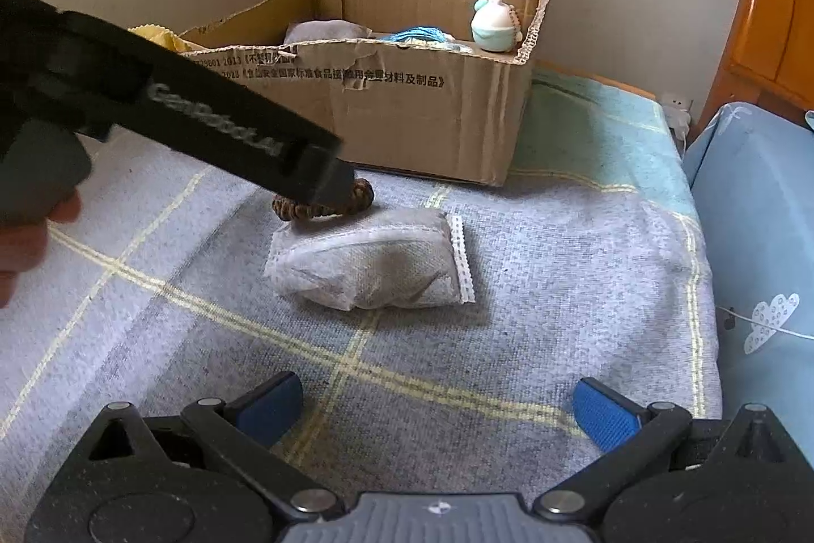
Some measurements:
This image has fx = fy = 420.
depth from camera for the grey sachet at (374, 263)
I need it in cm. Return JSON.
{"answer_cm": 17.1}
How much does the grey sachet at (374, 263) measure along its longest side in cm? Return JSON.
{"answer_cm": 9.1}
